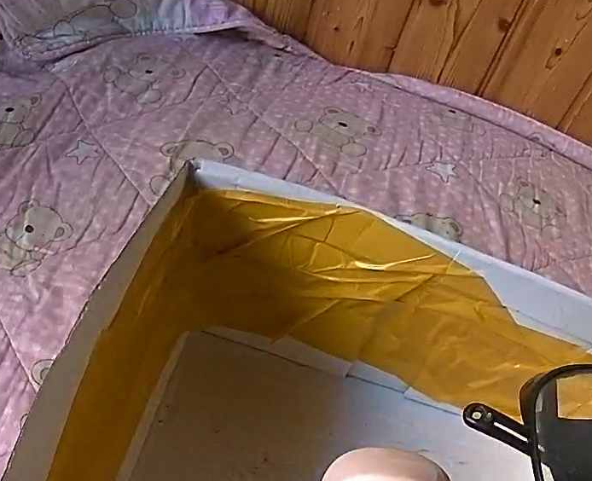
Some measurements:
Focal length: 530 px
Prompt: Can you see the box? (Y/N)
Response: Y.

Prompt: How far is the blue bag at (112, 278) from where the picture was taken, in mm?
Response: I can't answer that: there isn't a blue bag in the photo.

